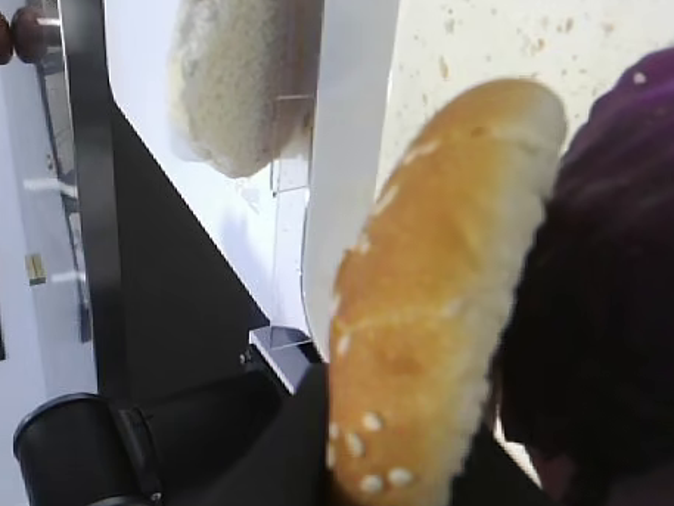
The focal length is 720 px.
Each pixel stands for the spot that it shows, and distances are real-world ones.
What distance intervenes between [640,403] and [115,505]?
36.3cm

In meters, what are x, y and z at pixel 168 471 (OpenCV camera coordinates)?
(-0.097, 0.127, 0.435)

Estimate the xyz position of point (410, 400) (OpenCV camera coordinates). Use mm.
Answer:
(8, 16, 77)

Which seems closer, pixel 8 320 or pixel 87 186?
pixel 87 186

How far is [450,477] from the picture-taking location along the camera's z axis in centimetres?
8.1

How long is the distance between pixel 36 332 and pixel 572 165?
69.96 inches

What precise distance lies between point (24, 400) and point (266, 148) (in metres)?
1.796

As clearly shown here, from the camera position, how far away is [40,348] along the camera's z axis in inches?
69.68

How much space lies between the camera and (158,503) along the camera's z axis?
431 mm

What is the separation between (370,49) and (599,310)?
0.151 meters

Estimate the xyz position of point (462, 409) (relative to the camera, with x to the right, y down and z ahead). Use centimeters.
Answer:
(1.4, 1.7, 7.8)

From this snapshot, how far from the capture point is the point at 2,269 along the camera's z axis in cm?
164.8

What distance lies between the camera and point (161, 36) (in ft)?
1.673

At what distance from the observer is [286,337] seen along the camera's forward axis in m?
0.507

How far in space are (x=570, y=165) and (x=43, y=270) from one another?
5.452ft

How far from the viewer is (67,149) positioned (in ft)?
2.760

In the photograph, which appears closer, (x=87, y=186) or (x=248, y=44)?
(x=248, y=44)

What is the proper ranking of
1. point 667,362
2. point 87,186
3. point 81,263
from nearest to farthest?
point 667,362 → point 87,186 → point 81,263

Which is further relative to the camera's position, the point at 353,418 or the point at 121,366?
the point at 121,366

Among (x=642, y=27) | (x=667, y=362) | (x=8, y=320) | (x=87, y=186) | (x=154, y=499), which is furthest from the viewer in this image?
(x=8, y=320)

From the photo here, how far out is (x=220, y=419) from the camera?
0.460m

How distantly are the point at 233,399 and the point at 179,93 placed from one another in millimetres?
285

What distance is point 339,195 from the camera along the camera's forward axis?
10.67 inches
